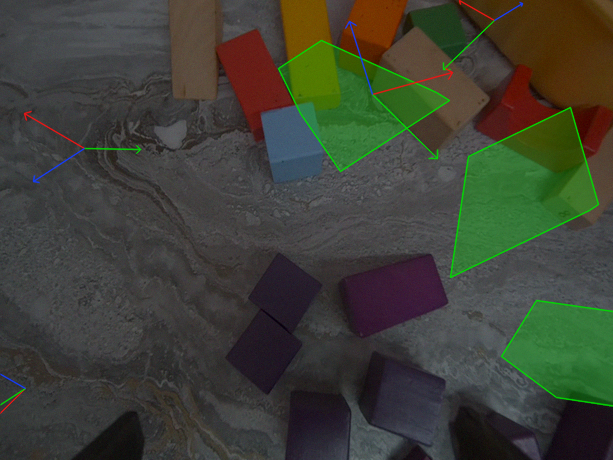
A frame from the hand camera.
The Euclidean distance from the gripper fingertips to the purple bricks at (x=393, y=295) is 10 cm.
